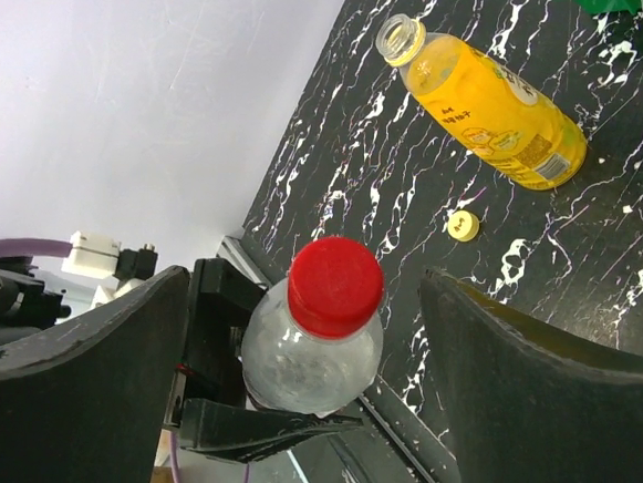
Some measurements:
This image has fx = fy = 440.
(1) Tallying items from right to left across the image, does the red cap seen at (334, 291) get tallied before the orange juice bottle seen at (481, 103)?
Solution: no
(2) Pick the item nearer the photo's right edge: the yellow cap seen at (463, 227) or the red cap seen at (334, 291)?
Solution: the yellow cap
(3) Does the orange juice bottle seen at (481, 103) fail to be farther from the lens than the red cap seen at (334, 291)?
Solution: no
(4) If the image is covered over from the top downward, is the red cap seen at (334, 291) hidden before the orange juice bottle seen at (481, 103)?
Solution: no
